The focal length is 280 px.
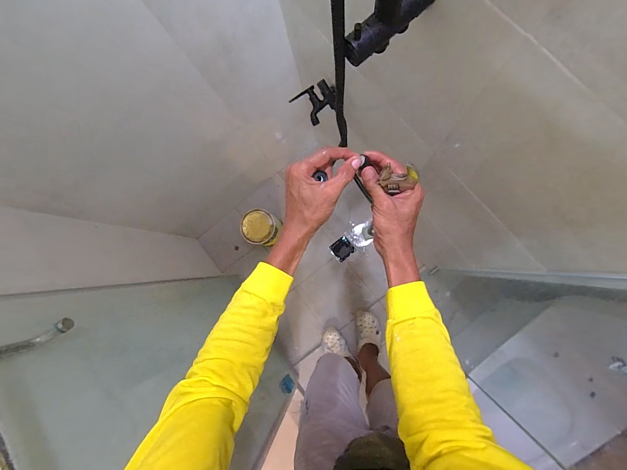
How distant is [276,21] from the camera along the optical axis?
0.74 m

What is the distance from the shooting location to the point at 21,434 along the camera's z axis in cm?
40.9

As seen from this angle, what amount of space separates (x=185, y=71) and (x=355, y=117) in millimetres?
472

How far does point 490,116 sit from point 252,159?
0.96 m

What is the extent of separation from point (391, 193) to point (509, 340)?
0.97m

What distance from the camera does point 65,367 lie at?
537 millimetres

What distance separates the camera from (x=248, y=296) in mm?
392

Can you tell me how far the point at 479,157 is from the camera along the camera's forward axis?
1.520 feet

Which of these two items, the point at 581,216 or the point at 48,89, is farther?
the point at 48,89

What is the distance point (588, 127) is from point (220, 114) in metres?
0.89

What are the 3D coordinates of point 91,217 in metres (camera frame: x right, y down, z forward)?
(-0.663, -0.052, 0.824)

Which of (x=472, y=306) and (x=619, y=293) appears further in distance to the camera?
(x=472, y=306)

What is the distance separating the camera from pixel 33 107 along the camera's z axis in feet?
1.75

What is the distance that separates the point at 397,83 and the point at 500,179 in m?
0.26

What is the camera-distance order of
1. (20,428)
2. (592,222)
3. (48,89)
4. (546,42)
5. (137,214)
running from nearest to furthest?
(546,42) → (592,222) → (20,428) → (48,89) → (137,214)

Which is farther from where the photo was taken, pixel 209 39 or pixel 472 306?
pixel 472 306

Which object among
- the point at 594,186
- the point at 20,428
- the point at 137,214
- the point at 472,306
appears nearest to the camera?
the point at 594,186

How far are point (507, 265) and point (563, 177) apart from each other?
34.8cm

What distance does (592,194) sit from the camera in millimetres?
336

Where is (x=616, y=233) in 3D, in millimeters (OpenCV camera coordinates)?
(374, -2, 340)

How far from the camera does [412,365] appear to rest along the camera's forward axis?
14.10 inches

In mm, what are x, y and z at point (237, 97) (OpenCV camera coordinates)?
(-241, -439, 877)

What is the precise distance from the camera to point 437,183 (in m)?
0.65
